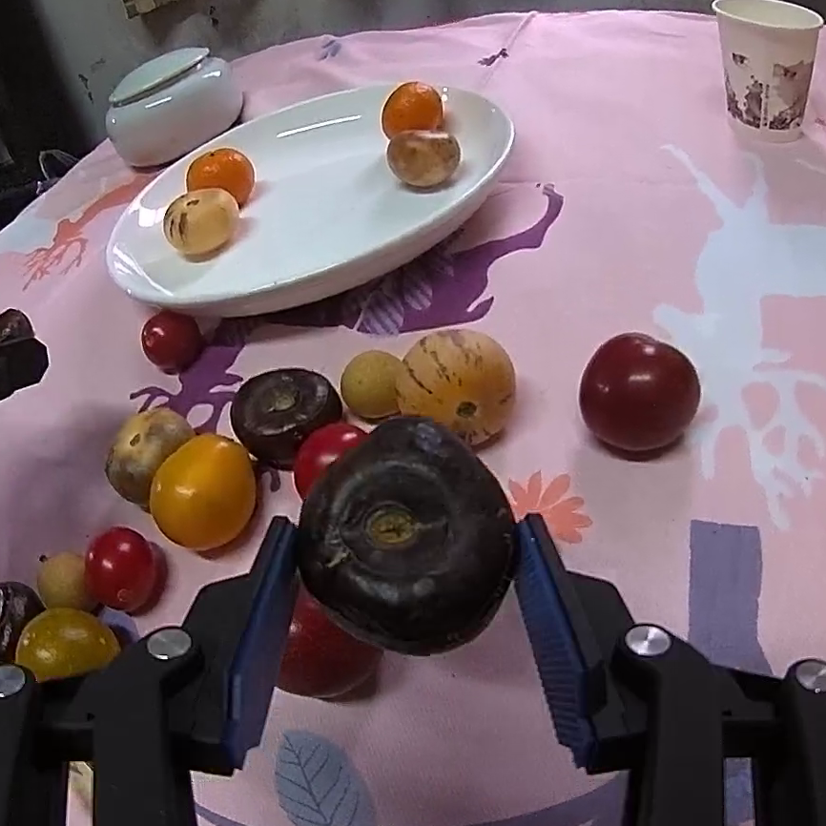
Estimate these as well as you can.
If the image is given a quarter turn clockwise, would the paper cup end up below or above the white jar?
below
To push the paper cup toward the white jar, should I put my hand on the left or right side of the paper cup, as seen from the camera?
right
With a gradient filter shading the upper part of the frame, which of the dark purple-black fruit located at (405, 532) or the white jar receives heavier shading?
the white jar
